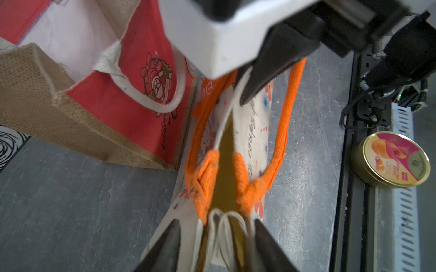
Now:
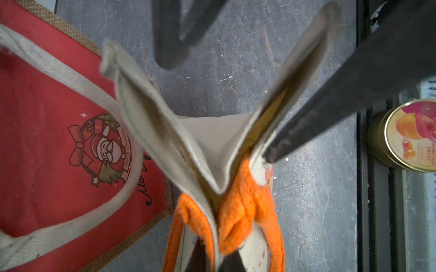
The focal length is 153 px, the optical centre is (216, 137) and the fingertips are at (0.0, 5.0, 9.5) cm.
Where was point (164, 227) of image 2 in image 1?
[163, 180]
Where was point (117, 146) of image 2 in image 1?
[162, 89]
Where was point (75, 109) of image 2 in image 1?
[154, 45]
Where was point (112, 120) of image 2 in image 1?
[166, 70]
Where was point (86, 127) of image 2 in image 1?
[154, 61]
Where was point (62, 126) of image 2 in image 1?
[145, 48]
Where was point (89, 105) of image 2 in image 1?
[160, 50]
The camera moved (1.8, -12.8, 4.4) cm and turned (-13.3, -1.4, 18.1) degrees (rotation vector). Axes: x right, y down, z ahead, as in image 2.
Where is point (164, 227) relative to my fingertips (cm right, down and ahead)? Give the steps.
Match in image 1: (163, 180)
Lens distortion: small
With the camera's turn undone = (163, 180) rotated by (13.3, 1.4, -18.1) degrees = (179, 157)
Parallax in y = 157 - 227 = -70 px
Pixels from centre = 157 - 137 = 20 px
Depth = (focal length × move down - pixels from centre × move ahead) / parallax = (153 × (-12.8) - 20 × 4.4) / (-70) = (-1958.4 - 88) / (-70) = -2046.4 / (-70) = 29.2 cm
Right of the camera ≈ -10.1 cm
Down from the camera ≈ 16.2 cm
From the fingertips = (right, down, depth) - fingertips = (-10.1, 16.2, 29.2) - (0.0, 5.0, 9.5) = (-10.1, 11.2, 19.7) cm
Between the fingers? no
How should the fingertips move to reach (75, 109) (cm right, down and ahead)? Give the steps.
Match in image 1: (154, 45)
Lens distortion: small, but non-square pixels can throw off triangulation
Depth by eye ≈ 17.7 cm
Right of the camera ≈ -16.5 cm
Down from the camera ≈ -3.1 cm
From the fingertips = (right, down, depth) - fingertips = (-16.5, -3.1, 17.7) - (0.0, 5.0, 9.5) = (-16.5, -8.1, 8.2) cm
Between the fingers? no
